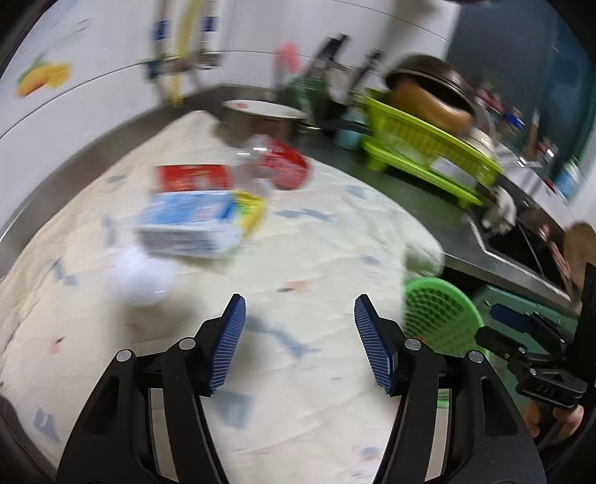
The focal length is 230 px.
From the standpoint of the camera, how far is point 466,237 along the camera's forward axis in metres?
0.456

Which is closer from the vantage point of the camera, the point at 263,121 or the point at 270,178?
the point at 270,178

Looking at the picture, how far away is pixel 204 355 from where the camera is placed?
0.071 metres

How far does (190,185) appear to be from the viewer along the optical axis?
27.6 cm

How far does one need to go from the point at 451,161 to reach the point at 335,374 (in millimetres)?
543

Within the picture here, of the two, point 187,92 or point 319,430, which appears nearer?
point 319,430

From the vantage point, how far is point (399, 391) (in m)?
0.061

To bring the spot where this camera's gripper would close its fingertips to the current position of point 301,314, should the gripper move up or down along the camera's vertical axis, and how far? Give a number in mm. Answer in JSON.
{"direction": "down", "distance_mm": 49}

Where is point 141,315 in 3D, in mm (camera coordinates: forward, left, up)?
(204, 179, -85)

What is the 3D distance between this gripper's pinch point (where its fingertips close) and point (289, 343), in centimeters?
12.2

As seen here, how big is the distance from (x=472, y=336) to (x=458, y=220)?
29.6 cm

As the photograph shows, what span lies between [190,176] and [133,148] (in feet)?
0.620

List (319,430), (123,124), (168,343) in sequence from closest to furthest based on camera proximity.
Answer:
1. (319,430)
2. (168,343)
3. (123,124)

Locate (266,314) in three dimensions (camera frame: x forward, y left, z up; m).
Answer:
(0.245, 0.037, -0.082)

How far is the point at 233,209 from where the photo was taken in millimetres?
230

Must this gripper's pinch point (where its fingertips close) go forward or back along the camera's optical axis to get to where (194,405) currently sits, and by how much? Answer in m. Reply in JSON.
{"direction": "back", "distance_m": 0.084}

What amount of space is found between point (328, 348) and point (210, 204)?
0.195 m

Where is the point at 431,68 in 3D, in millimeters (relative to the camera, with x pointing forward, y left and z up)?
(343, -295, 387)

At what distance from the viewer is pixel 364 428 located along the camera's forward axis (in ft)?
0.558

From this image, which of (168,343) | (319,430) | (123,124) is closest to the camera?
(319,430)

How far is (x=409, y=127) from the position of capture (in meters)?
0.438

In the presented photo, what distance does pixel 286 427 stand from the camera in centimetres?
16.5

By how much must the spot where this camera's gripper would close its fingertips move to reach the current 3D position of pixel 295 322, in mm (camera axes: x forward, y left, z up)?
(114, 4, -56)

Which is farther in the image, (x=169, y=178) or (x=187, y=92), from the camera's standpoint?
(x=187, y=92)

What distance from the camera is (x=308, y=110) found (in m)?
0.591

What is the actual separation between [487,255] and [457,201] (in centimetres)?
19.8

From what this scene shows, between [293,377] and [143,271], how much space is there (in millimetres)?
219
